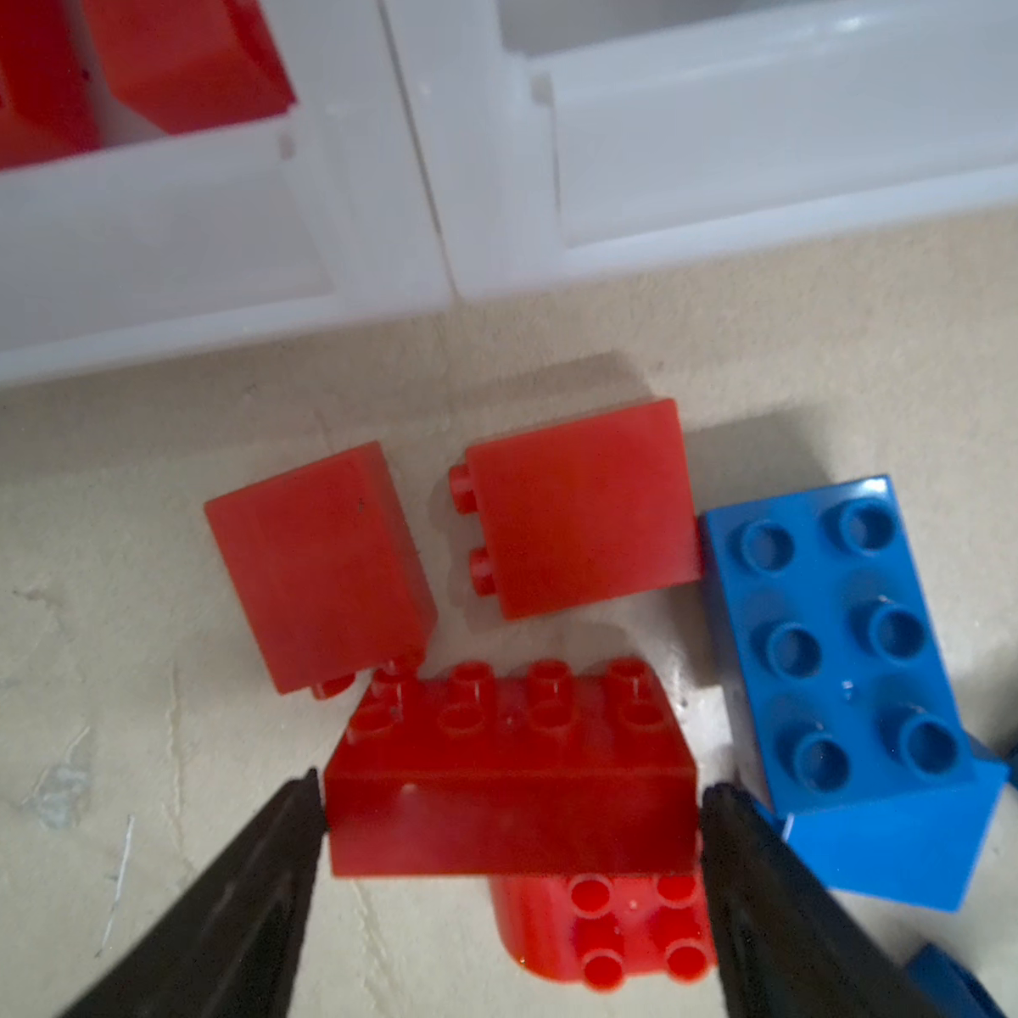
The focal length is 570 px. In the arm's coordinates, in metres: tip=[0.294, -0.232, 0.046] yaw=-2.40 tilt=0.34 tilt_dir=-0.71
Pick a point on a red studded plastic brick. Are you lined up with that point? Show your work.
Red studded plastic brick: pixel (537, 772)
Going straight down, the gripper lands at: (509, 816)
Error right in the picture ≈ 0.005 m
Error up in the picture ≈ 0.008 m
Picture right, in the arm's axes = (cos(yaw), sin(yaw)) = (cos(-2.40), sin(-2.40)) = (-0.737, -0.675)
Picture up, in the arm's axes = (-sin(yaw), cos(yaw)) = (0.675, -0.737)
Move = error right * picture right + error up * picture up = 0.005 * (-0.737, -0.675) + 0.008 * (0.675, -0.737) = (0.002, -0.009) m
Goal = tip + move = (0.294, -0.232) + (0.002, -0.009) = (0.296, -0.241) m
Distance to move = sqrt(0.002^2 + (-0.009)^2) = 0.009 m
Lined up (within 0.02 m)? 0.009 < 0.02, so yes
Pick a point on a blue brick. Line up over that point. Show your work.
Blue brick: pixel (842, 712)
Going straight down, the gripper lands at: (509, 816)
Error right in the picture ≈ 0.054 m
Error up in the picture ≈ 0.017 m
Picture right, in the arm's axes = (cos(yaw), sin(yaw)) = (cos(-2.40), sin(-2.40)) = (-0.737, -0.675)
Picture up, in the arm's axes = (-sin(yaw), cos(yaw)) = (0.675, -0.737)
Move = error right * picture right + error up * picture up = 0.054 * (-0.737, -0.675) + 0.017 * (0.675, -0.737) = (-0.028, -0.049) m
Goal = tip + move = (0.294, -0.232) + (-0.028, -0.049) = (0.266, -0.281) m
Distance to move = sqrt((-0.028)^2 + (-0.049)^2) = 0.056 m
Already lined up (within 0.02 m)? 0.056 >= 0.02, so no
